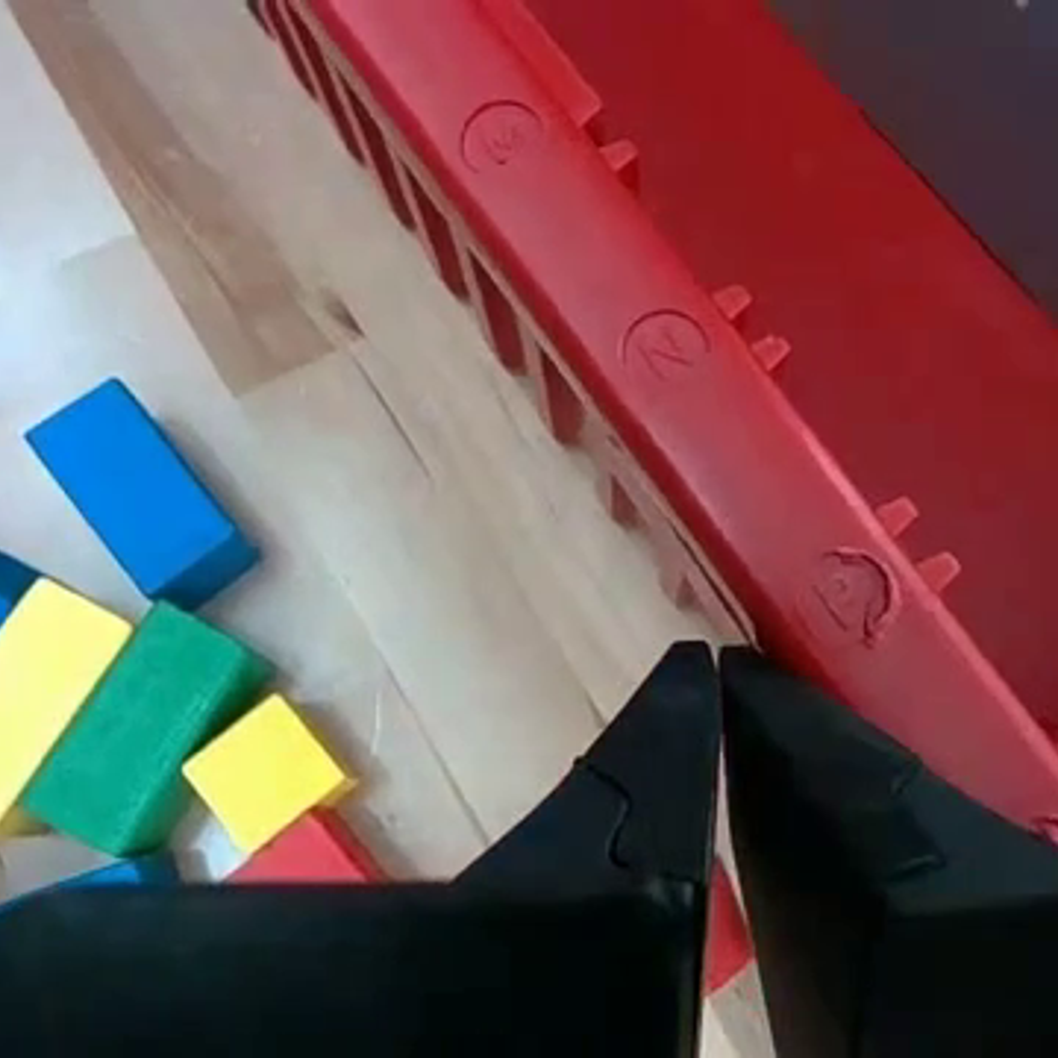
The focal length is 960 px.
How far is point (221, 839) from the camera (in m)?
0.260
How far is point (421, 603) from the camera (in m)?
0.292
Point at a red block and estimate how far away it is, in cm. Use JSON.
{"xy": [315, 853], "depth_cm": 24.4}
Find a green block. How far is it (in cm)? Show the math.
Pixel: (186, 677)
Edge pixels: (80, 838), (217, 633)
Size in the image = √((217 - 80)² + (838 - 633)²) = 247 px
Actual size ≈ 5.9 cm
Distance from the camera = focal length · actual size / size in the image = 960 · 5.9 / 247 = 22.9 cm
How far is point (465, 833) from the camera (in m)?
0.275
